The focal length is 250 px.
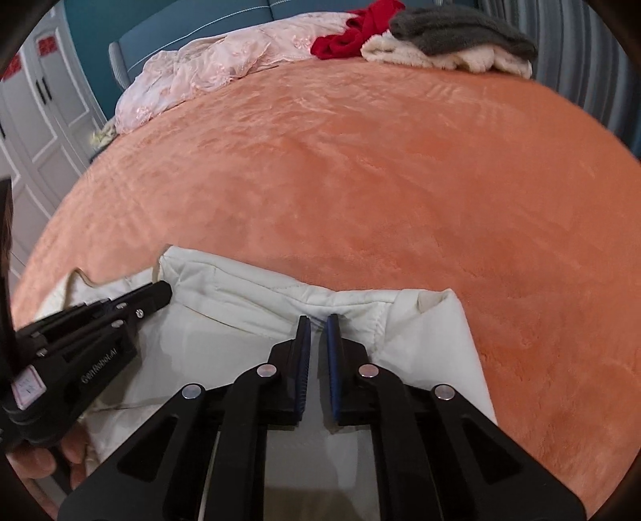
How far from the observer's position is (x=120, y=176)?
35.2cm

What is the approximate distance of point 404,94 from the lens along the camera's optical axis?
0.289m

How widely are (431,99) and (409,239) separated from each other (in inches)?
10.90

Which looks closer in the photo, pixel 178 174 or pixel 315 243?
pixel 315 243

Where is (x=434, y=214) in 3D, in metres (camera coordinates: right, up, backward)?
(0.072, 0.029, -0.142)

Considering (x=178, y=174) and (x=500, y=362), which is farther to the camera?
(x=178, y=174)

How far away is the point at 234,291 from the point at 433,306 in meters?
0.103

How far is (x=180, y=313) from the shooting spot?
13.3 centimetres

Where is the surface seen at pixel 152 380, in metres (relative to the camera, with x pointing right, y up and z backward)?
(-0.100, -0.072, -0.108)

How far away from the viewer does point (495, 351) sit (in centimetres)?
8.7

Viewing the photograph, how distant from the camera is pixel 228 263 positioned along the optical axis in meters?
0.139

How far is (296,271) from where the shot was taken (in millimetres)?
136

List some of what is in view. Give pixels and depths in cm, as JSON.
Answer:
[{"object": "seam ridge", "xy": [317, 305], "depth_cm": 11.7}]

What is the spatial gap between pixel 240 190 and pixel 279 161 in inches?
1.84

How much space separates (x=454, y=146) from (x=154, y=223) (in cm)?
29.8

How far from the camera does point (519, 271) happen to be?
0.351 feet

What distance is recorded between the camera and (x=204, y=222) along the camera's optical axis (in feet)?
0.595

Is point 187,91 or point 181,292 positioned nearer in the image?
point 181,292
